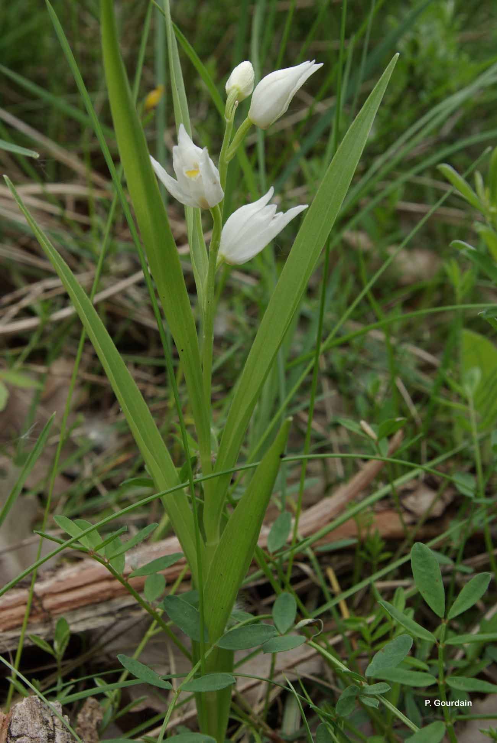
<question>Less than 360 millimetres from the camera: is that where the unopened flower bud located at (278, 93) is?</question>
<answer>Yes.</answer>
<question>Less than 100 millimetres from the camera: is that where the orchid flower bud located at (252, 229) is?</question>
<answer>No.</answer>
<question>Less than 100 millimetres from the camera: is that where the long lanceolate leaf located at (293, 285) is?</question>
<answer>No.</answer>
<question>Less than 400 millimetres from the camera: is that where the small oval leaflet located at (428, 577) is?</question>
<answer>Yes.</answer>
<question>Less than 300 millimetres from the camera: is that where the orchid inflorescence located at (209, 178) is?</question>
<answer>Yes.</answer>
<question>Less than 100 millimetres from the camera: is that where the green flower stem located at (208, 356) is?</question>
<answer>No.</answer>
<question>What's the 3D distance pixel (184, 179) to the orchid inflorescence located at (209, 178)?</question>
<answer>7 millimetres.</answer>
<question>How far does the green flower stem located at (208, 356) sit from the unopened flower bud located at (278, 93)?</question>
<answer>69 millimetres.</answer>
